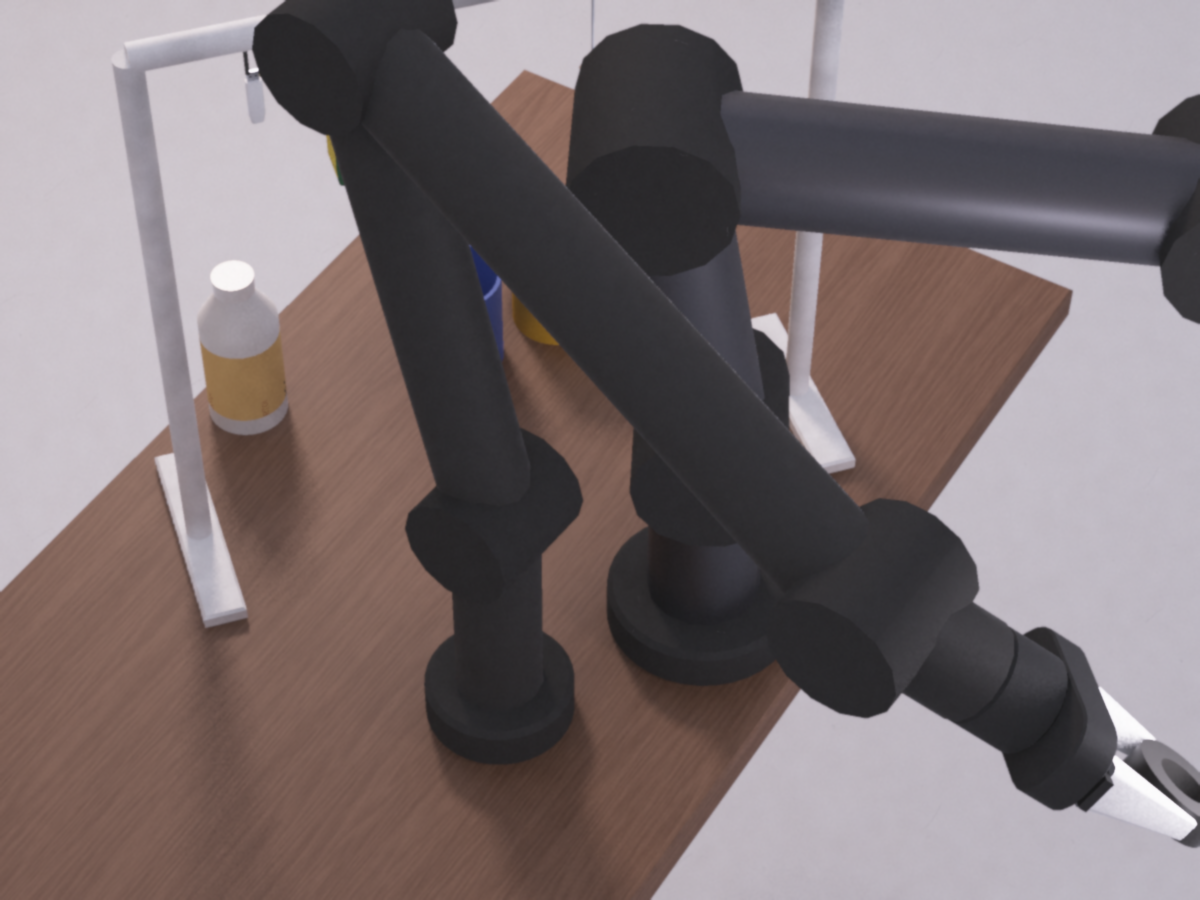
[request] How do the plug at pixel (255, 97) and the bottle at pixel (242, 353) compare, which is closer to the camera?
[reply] The plug
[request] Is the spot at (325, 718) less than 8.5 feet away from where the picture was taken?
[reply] Yes
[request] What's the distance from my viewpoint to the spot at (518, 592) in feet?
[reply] 5.5 feet
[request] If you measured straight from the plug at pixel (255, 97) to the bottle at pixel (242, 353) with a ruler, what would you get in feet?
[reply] 1.0 feet
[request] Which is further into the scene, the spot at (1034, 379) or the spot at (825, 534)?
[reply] The spot at (1034, 379)
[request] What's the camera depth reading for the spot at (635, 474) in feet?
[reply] 5.5 feet
